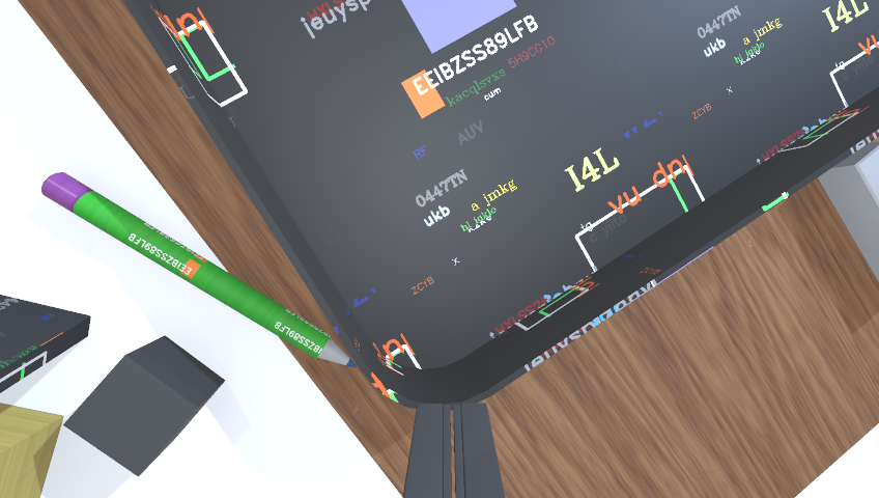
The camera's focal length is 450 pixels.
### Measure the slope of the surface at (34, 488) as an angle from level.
90 deg

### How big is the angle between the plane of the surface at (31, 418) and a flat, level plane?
90 deg

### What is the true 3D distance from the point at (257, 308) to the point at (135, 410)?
0.048 m

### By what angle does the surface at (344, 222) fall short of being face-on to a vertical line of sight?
0 deg

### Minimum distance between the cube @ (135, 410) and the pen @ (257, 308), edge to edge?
0.024 m

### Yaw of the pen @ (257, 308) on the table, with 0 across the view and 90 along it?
34 deg

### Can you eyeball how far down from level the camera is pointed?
81 deg

